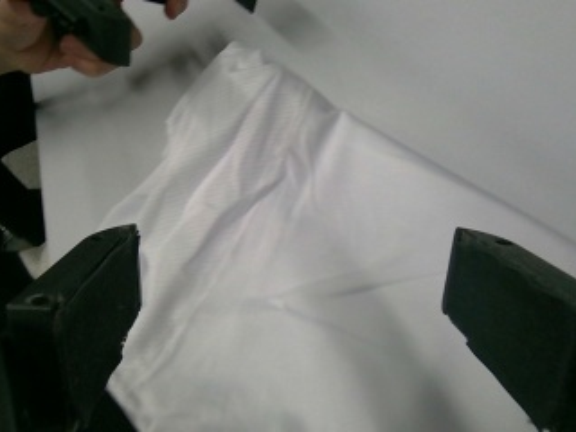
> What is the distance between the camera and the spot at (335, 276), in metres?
Around 0.174 m
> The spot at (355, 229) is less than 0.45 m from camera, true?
Yes
